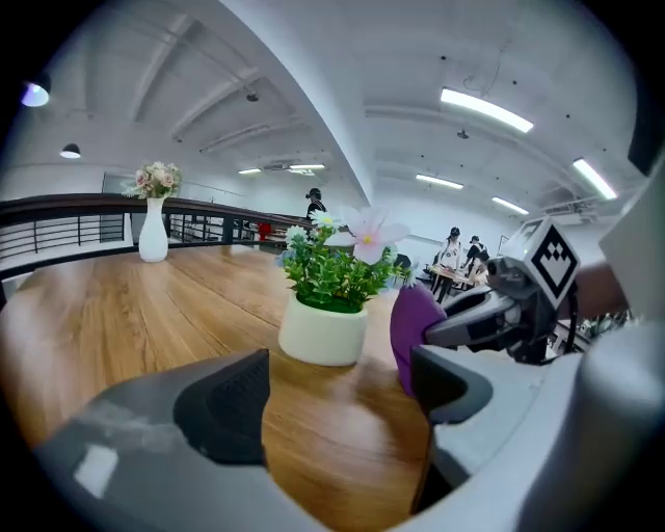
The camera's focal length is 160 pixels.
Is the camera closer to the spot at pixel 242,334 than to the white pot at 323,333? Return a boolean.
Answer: false
